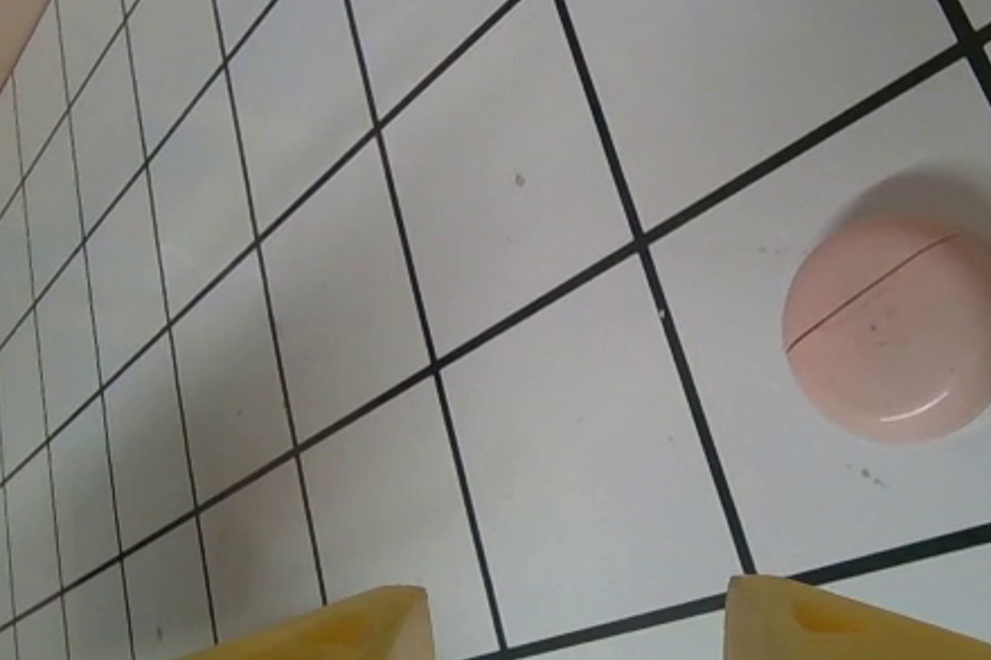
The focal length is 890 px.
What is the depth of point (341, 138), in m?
0.37
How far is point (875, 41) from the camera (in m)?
0.21
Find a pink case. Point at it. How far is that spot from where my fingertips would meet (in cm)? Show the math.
Where the fingertips would meet: pixel (575, 628), depth ~ 9.3 cm
Pink case: pixel (902, 332), depth ~ 18.3 cm
Forward = object depth - fingertip depth = 18.3 - 9.3 = 9.0 cm
Right of the fingertips ~ 7.0 cm
Down from the fingertips ~ -2.8 cm
Straight-line distance = sqrt(forward**2 + right**2 + down**2) = sqrt(9.0**2 + 7.0**2 + (-2.8)**2) = 11.7 cm
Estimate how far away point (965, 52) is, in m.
0.20
